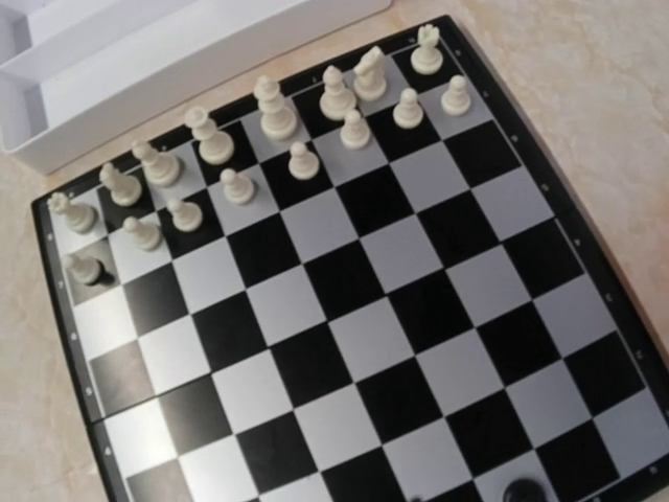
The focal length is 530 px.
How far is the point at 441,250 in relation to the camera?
0.857 ft

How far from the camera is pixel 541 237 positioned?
0.257 metres

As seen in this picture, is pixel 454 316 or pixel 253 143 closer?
pixel 454 316

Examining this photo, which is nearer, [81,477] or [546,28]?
[81,477]

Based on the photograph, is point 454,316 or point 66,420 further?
point 66,420

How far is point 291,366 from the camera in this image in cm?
25.3

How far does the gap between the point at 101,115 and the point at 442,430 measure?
10.20 inches

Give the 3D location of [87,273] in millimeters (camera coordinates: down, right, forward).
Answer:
(12, -132, 275)

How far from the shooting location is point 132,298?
0.274m

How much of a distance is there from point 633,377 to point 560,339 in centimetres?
4.1

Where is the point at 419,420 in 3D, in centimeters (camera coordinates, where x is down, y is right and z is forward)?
(7.8, 4.2, 23.8)

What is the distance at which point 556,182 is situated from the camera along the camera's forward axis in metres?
0.265

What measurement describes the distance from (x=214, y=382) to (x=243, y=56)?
0.193m

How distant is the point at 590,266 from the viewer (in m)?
0.250

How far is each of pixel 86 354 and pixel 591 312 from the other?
0.853 ft

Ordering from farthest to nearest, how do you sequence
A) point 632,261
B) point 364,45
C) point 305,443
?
1. point 364,45
2. point 632,261
3. point 305,443

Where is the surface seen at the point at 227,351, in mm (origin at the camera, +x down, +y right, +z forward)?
(50, -51, 259)

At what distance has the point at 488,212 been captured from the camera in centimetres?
26.4

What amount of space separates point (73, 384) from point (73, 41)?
0.229 meters

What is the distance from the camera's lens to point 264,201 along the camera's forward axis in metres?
0.281

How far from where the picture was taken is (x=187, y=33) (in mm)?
342

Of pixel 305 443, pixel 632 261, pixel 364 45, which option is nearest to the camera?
pixel 305 443

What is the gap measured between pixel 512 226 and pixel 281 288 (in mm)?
120
